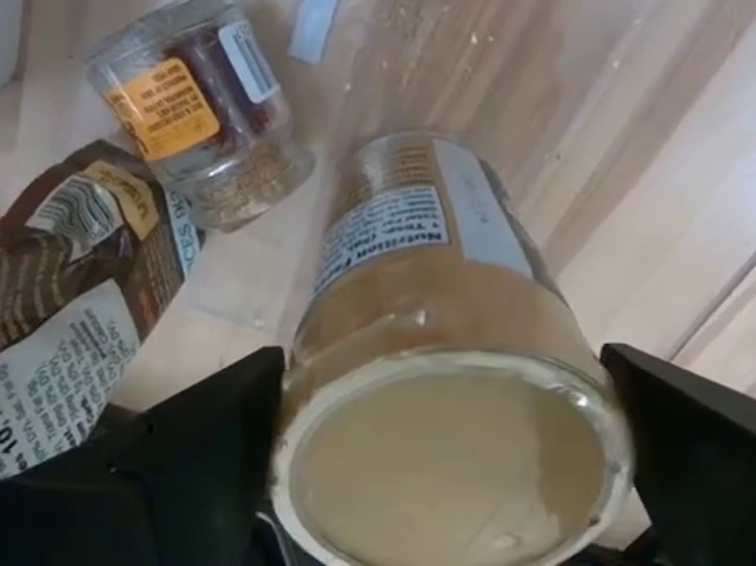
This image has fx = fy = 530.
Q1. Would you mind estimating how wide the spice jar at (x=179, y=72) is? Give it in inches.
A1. 1.5 inches

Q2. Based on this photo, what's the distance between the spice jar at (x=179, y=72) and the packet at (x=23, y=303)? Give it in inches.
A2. 2.4 inches

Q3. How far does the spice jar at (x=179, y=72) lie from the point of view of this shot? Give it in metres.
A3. 0.120 metres

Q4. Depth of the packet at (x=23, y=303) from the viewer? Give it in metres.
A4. 0.112 metres

